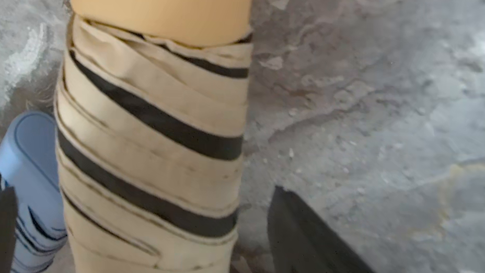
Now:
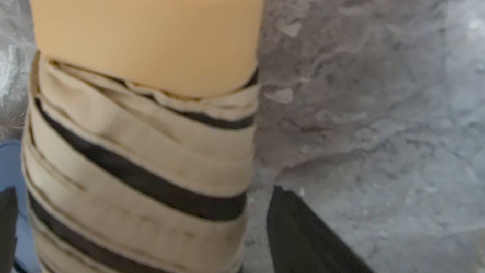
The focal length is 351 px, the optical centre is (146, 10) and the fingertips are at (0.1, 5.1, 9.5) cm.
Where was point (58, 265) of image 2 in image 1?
[80, 199]
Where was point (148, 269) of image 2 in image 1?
[155, 199]
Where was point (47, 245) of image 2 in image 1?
[71, 180]
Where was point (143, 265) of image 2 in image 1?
[152, 196]
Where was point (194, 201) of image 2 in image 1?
[196, 136]
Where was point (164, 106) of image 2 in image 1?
[174, 52]
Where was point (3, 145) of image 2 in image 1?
[29, 114]
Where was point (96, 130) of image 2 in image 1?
[119, 74]
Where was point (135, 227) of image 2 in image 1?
[146, 160]
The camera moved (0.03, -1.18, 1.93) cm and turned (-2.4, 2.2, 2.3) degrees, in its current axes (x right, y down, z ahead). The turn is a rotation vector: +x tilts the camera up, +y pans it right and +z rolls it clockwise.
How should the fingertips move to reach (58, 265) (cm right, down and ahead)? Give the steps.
In image 1: (80, 199)
Lens distortion: small
With the camera's turn undone = (80, 199) rotated by (2.4, -2.2, -2.3) degrees = (75, 184)
Disparity in y = 184 - 265 = -81 px
Pixels from centre = 184 - 10 = 174 px
Depth = (focal length × move down - pixels from centre × move ahead) / disparity = (351 × (-1.18) - 174 × 1.93) / (-81) = (-414.18 - 335.82) / (-81) = -750 / (-81) = 9.3 cm
Right of the camera ≈ -2.3 cm
Down from the camera ≈ 6.3 cm
From the fingertips = (right, down, depth) - fingertips = (-2.3, 6.3, 9.3) - (0.1, 5.1, 9.5) = (-2.4, 1.2, -0.2) cm
Between the fingers? maybe
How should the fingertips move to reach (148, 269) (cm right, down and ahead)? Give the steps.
In image 1: (155, 199)
Lens distortion: small
With the camera's turn undone = (155, 199) rotated by (2.4, -2.2, -2.3) degrees = (149, 180)
Disparity in y = 180 - 269 = -89 px
Pixels from centre = 180 - 10 = 170 px
Depth = (focal length × move down - pixels from centre × move ahead) / disparity = (351 × (-1.18) - 170 × 1.93) / (-89) = (-414.18 - 328.1) / (-89) = -742.28 / (-89) = 8.3 cm
Right of the camera ≈ 0.1 cm
Down from the camera ≈ 5.7 cm
From the fingertips = (right, down, depth) - fingertips = (0.1, 5.7, 8.3) - (0.1, 5.1, 9.5) = (0.0, 0.6, -1.2) cm
Between the fingers? yes
